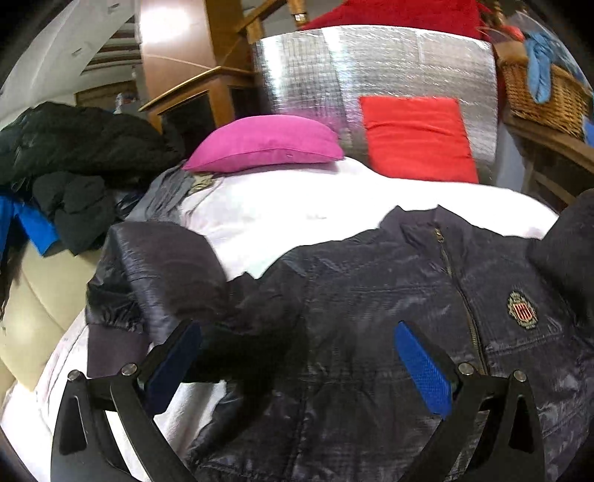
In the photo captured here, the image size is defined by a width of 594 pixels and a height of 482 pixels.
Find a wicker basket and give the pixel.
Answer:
(565, 102)

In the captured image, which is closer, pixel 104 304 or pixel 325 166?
pixel 104 304

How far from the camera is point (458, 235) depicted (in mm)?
302

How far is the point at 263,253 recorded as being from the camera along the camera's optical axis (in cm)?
39.3

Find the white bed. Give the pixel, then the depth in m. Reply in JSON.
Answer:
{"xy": [297, 211], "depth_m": 0.513}

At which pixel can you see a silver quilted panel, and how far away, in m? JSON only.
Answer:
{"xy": [371, 78], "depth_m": 0.680}

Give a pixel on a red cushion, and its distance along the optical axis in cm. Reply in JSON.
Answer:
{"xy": [416, 137], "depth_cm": 64.4}

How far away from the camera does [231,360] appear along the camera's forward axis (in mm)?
173

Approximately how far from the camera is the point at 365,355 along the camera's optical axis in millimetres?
200

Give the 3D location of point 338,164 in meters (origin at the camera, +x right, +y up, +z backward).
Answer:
(0.112, 0.235, -0.556)

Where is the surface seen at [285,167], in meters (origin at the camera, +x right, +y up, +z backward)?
(-0.027, 0.223, -0.550)

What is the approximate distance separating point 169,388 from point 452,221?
1.432 feet

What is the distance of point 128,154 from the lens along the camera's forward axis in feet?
1.381

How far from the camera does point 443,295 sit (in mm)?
229

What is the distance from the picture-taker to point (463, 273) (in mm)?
244

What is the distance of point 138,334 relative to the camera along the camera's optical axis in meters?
0.238

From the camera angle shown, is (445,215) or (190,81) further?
(190,81)

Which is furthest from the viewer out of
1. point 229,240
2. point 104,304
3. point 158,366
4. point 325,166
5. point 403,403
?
point 325,166

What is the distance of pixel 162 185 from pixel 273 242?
363 millimetres

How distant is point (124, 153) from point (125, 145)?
0.080 feet

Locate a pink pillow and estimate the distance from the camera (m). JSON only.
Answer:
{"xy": [267, 143], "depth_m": 0.485}

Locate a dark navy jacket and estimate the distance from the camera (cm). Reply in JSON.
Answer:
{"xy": [371, 297], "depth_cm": 25.4}

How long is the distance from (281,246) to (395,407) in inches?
12.56
